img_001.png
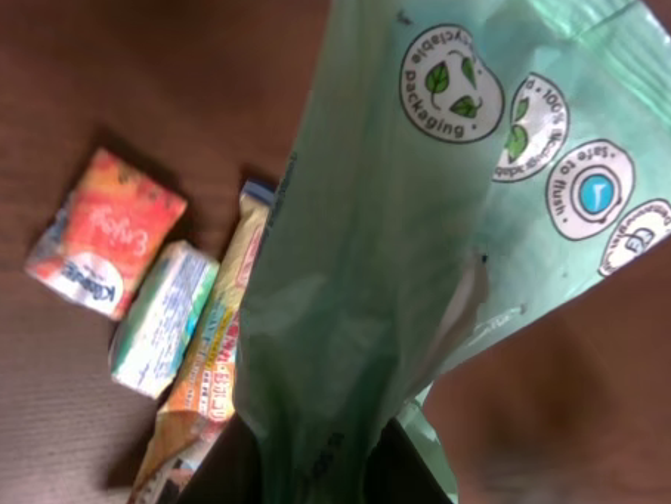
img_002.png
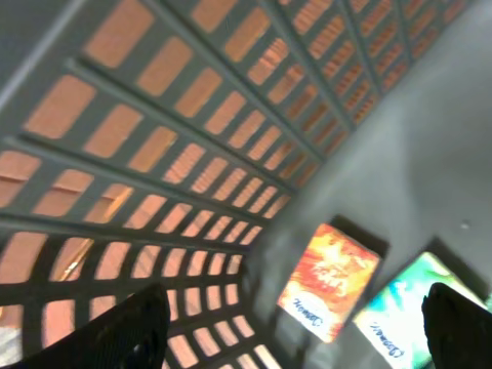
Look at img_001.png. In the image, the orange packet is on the left.
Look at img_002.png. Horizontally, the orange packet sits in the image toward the right.
